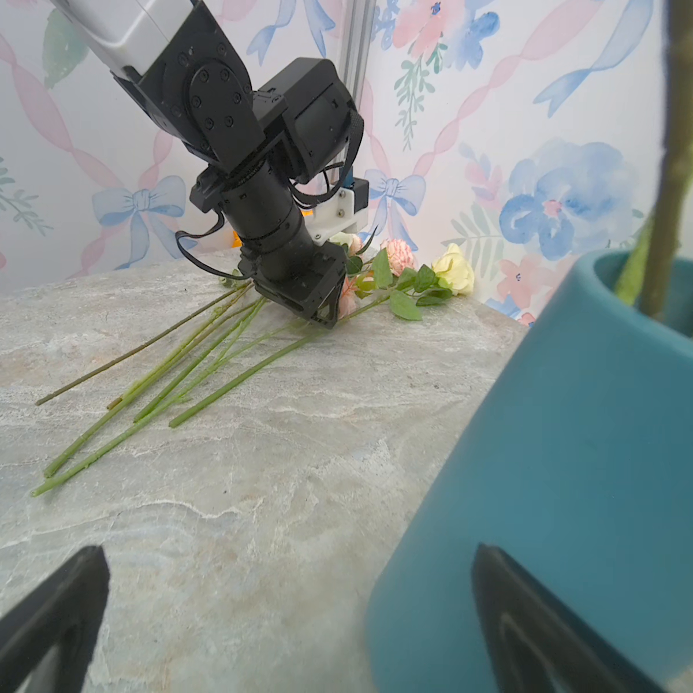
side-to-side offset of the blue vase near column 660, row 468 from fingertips right by 8.3 cm
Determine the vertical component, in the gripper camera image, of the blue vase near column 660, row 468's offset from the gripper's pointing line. up by 2.7 cm
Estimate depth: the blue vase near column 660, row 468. 8.5 cm
